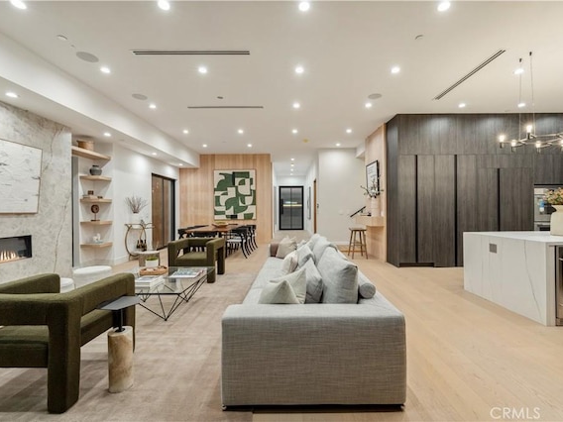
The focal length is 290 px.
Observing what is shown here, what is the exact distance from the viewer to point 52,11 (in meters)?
2.97

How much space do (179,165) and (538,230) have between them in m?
10.2

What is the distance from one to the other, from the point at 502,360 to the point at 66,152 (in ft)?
22.3

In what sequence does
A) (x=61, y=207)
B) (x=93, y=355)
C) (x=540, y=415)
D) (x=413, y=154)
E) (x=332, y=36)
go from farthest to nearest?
(x=413, y=154)
(x=61, y=207)
(x=332, y=36)
(x=93, y=355)
(x=540, y=415)

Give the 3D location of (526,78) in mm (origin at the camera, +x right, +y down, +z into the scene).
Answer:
(3809, -2053, 4379)

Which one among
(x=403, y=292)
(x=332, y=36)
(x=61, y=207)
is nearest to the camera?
(x=332, y=36)

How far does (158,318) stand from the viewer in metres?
3.43

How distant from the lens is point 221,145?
359 inches

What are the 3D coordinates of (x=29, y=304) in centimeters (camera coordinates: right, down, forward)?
(-149, 56, 177)

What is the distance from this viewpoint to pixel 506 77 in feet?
14.3

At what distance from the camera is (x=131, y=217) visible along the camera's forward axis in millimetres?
7617

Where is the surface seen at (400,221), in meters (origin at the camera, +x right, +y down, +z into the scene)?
(2.55, 0.22, 6.10)

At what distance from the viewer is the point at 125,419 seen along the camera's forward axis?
1762 millimetres

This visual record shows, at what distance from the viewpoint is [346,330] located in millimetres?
1739

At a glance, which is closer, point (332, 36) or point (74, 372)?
point (74, 372)

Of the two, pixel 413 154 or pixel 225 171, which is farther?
pixel 225 171

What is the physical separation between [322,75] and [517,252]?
3.44 metres

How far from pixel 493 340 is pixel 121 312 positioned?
3.27 metres

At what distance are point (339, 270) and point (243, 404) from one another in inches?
41.4

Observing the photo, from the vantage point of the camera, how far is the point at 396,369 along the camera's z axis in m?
1.73

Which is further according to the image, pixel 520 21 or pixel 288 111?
pixel 288 111

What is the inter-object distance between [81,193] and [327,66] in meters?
5.68

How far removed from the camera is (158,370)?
7.55ft
